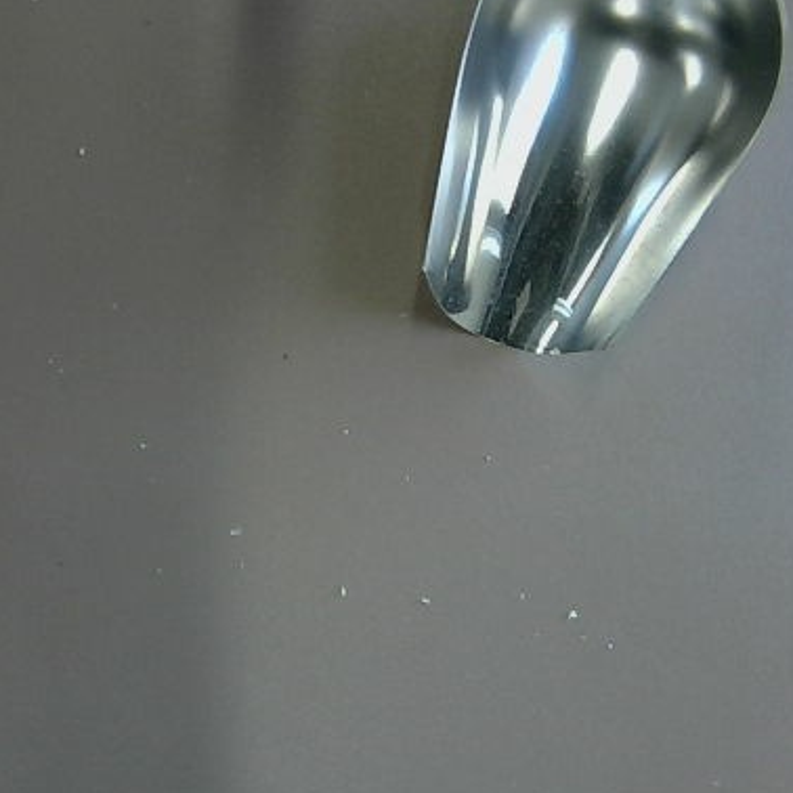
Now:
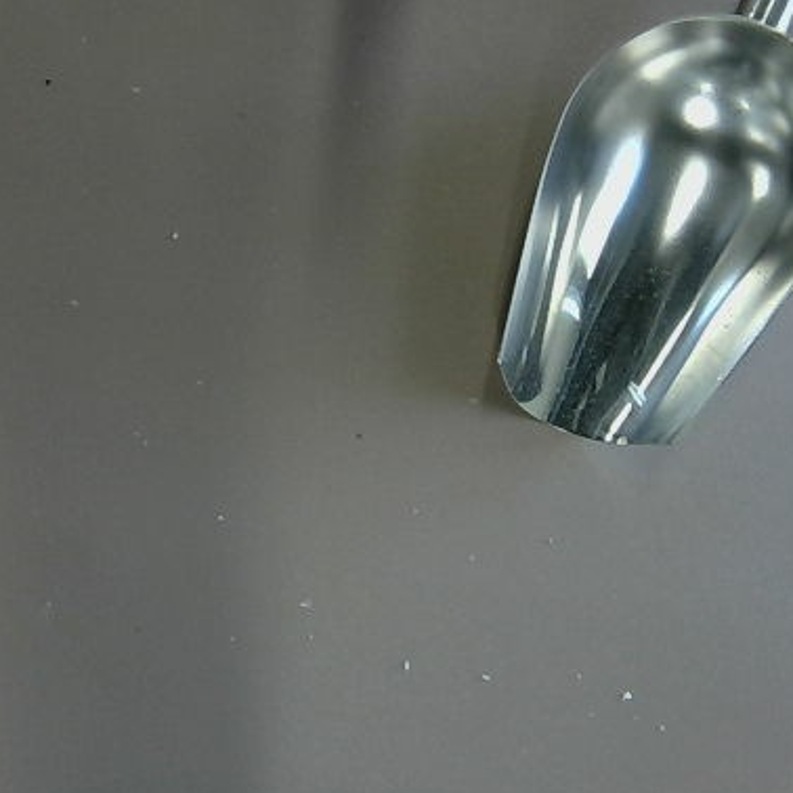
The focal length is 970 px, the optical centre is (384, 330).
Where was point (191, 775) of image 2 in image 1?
[125, 710]
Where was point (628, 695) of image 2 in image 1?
[573, 613]
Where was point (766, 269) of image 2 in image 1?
[699, 165]
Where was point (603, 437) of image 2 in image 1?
[534, 349]
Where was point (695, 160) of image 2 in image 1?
[623, 53]
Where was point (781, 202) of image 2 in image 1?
[713, 93]
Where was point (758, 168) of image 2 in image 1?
[689, 59]
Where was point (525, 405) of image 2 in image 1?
[456, 318]
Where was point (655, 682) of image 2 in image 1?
[599, 599]
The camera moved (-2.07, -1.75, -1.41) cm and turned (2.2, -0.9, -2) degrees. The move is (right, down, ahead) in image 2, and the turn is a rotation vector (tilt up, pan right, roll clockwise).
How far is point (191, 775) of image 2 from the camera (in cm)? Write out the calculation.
In image 1: (125, 710)
Lens distortion: small
Without the rotation = (125, 710) rotated by (-2.2, 0.9, 2) degrees = (123, 743)
Shift in x = 123 - 191 = -68 px
Pixels from centre = 123 - 384 = -261 px
Depth = (focal length * move right - pixels from centre * move ahead) / shift = (970 * (-2.07) - (-261) * (-1.41)) / (-68) = (-2007.9 - 368.01) / (-68) = -2375.91 / (-68) = 34.9 cm
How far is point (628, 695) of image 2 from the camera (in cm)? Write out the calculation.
In image 1: (573, 613)
Lens distortion: small
Without the rotation = (573, 613) rotated by (-2.2, 0.9, 2) degrees = (580, 662)
Shift in x = 580 - 628 = -48 px
Pixels from centre = 580 - 384 = 196 px
Depth = (focal length * move right - pixels from centre * move ahead) / shift = (970 * (-2.07) - 196 * (-1.41)) / (-48) = (-2007.9 - (-276.36)) / (-48) = -1731.54 / (-48) = 36.1 cm
